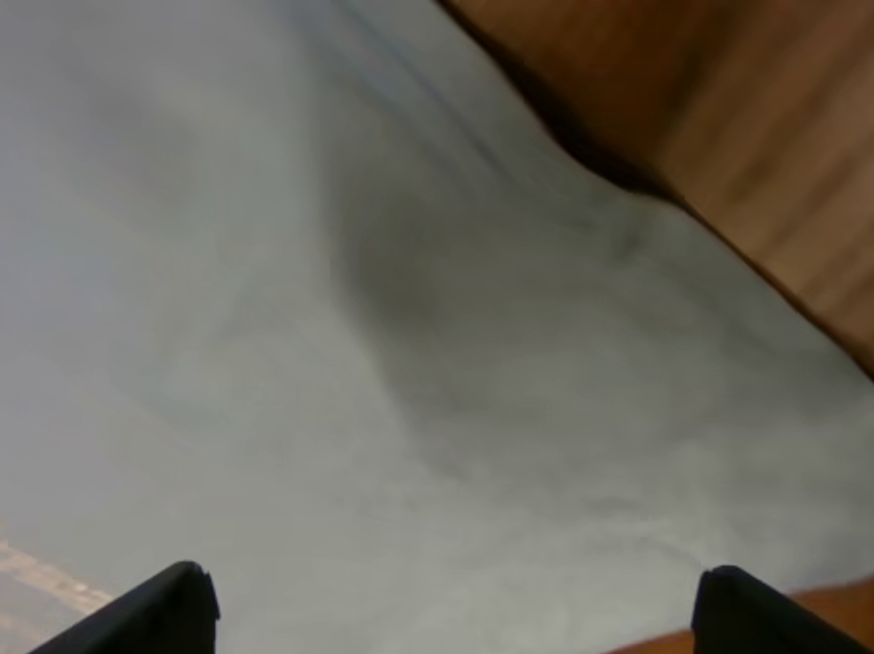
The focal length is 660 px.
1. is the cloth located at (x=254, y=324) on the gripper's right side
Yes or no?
no
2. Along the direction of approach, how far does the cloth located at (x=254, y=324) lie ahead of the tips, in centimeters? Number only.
6.8
